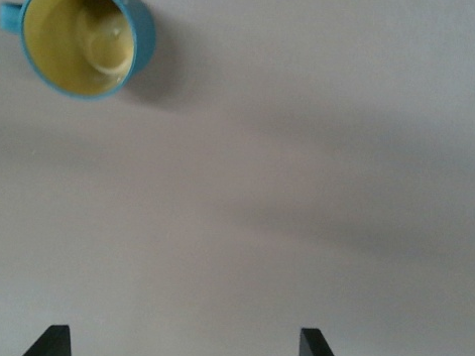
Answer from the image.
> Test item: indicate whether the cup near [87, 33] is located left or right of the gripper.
left
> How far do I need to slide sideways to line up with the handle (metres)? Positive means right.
-0.134
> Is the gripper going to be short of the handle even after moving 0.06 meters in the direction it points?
yes
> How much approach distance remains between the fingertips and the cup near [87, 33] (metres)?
0.218
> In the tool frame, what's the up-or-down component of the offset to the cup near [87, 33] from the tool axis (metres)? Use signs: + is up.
0.184
